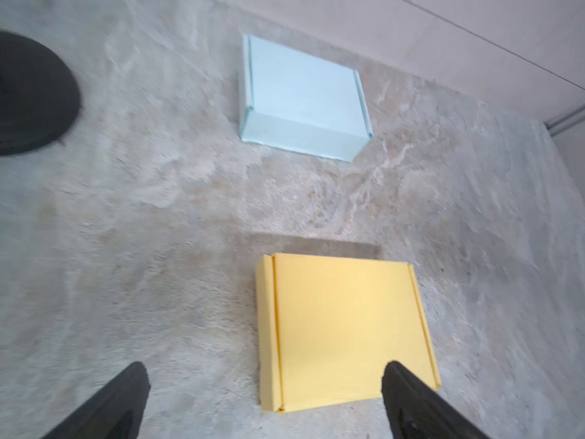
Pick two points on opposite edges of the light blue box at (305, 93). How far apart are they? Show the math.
True size ≈ 11.1 cm
Edges: (294, 151), (313, 56)
Size in pixels = sqrt((313 - 294)^2 + (151 - 56)^2) = 97 px
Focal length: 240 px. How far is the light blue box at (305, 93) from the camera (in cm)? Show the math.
Distance from the camera = focal length * true size / size in pixels = 240 * 11.1 / 97 = 27.5 cm
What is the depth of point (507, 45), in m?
0.446
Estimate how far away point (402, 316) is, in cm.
21.7
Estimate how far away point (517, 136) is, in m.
0.509
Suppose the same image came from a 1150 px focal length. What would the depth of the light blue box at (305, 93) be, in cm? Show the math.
Distance from the camera = focal length * true size / size in pixels = 1150 * 11.1 / 97 = 131.6 cm
